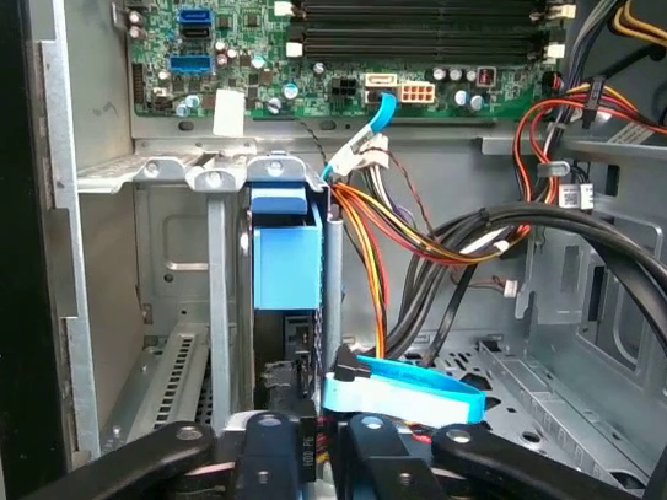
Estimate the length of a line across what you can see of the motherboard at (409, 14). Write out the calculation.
Real size ~ 24.1 cm
Edge pixels: (127, 14), (573, 14)
Apparent size = 573 - 127 = 446 px
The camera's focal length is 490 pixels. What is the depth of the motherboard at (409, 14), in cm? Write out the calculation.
Depth = focal length * real size / apparent size = 490 * 24.1 / 446 = 26.5 cm
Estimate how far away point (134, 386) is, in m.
0.260
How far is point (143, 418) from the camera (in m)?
0.220
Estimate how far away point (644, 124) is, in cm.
24.7
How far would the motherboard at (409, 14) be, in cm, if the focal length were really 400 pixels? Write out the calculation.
Depth = focal length * real size / apparent size = 400 * 24.1 / 446 = 21.6 cm
